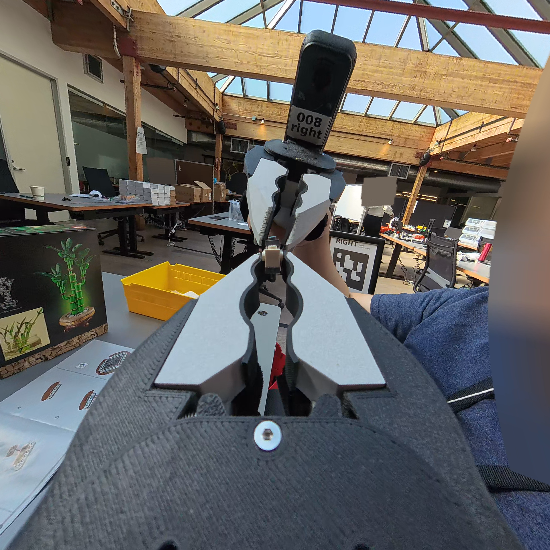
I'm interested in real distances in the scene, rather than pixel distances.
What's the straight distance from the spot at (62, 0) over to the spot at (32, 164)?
about 2.54 metres
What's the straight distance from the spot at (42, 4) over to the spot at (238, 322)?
about 6.41 metres
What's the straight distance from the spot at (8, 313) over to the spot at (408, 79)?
about 5.12 metres
